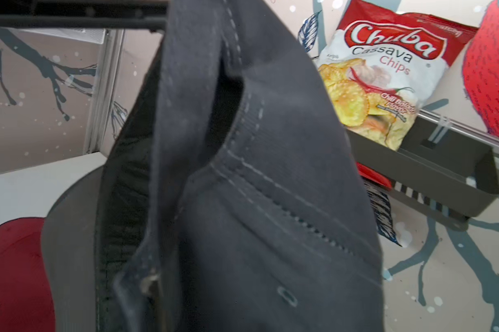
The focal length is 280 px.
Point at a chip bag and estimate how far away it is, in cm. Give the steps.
Location: (389, 54)
Endpoints: (334, 33), (433, 90)
Apparent size = sqrt((433 - 334)**2 + (90 - 33)**2) = 114 px
True size ~ 16.5 cm
Depth = focal length * true size / apparent size = 280 * 16.5 / 114 = 40.5 cm
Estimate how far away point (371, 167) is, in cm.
36.1
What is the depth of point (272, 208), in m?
0.079
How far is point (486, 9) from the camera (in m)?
0.411
